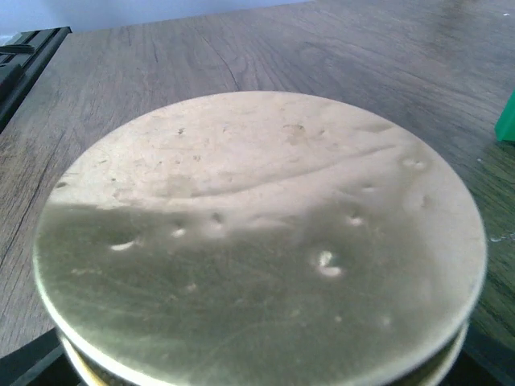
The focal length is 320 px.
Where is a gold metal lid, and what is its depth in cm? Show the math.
Pixel: (249, 239)
Edges: (36, 238), (484, 238)
Size in the image = 484 − 36 = 448 px
Real size ≈ 8.0 cm
Distance = focal length × real size / size in the image = 320 × 8.0 / 448 = 5.7 cm
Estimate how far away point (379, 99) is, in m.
0.231
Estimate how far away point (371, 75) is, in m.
0.266
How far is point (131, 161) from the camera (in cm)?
7.2
